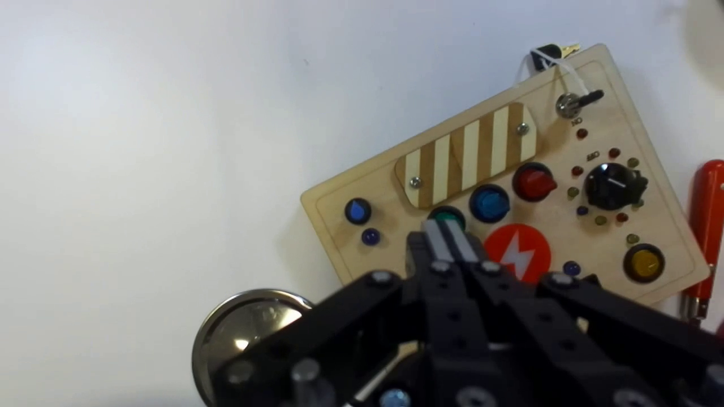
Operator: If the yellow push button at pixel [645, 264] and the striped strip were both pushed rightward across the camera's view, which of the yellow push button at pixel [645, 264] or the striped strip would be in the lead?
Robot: the yellow push button
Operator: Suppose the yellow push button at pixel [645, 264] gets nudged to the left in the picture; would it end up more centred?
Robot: yes
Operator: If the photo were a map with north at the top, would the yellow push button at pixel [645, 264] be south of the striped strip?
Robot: yes
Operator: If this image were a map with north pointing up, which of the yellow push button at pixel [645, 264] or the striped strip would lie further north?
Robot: the striped strip
